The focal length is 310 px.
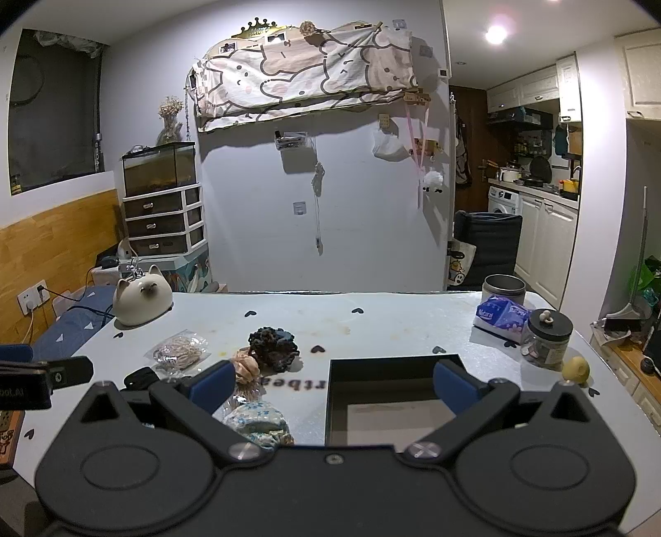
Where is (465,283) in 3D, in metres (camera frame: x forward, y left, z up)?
(1.467, -0.649, 0.014)

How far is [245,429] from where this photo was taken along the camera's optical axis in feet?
1.15

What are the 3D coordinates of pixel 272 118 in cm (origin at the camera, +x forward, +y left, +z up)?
(113.9, 27.2, 70.9)

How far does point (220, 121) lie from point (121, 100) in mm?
700

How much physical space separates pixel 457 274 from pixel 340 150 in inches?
32.31

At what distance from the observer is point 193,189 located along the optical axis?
1.23 metres

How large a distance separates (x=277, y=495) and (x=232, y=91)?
144.4 cm

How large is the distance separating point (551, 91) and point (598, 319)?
1.74 meters

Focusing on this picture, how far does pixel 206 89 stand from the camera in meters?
1.08

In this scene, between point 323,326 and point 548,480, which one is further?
point 323,326

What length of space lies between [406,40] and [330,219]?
0.89 metres

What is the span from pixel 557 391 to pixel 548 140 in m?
3.38

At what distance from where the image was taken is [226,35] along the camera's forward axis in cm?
100.1

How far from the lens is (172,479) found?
4.2cm

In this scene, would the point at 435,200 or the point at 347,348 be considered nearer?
the point at 347,348

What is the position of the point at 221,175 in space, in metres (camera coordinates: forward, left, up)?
(1.293, 0.538, 0.516)

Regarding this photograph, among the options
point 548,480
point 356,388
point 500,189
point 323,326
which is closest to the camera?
point 548,480

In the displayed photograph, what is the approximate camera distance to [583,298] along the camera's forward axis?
5.038 ft

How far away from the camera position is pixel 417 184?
1.25 metres

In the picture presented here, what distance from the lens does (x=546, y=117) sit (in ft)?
7.08

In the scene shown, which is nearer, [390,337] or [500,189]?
[390,337]

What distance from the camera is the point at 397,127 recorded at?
3.792 ft

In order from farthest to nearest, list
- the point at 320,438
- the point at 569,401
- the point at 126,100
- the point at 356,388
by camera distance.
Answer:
the point at 126,100, the point at 356,388, the point at 320,438, the point at 569,401
